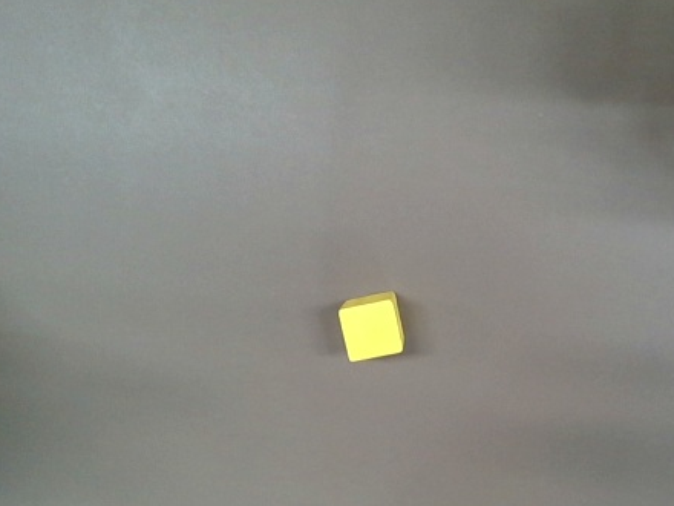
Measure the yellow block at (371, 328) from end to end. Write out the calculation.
Actual span ≈ 5.3 cm
Edge pixels: (365, 297), (377, 356)
Span in the image = √((377 − 365)² + (356 − 297)²) = 60 px
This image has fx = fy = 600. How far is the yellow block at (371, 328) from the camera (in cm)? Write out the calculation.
Depth = focal length × actual span / span in the image = 600 × 5.3 / 60 = 53.0 cm
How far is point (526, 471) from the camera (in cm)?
60.7
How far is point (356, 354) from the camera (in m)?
0.531
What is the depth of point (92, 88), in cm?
53.0
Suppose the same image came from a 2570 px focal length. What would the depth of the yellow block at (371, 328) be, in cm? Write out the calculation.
Depth = focal length × actual span / span in the image = 2570 × 5.3 / 60 = 227.0 cm
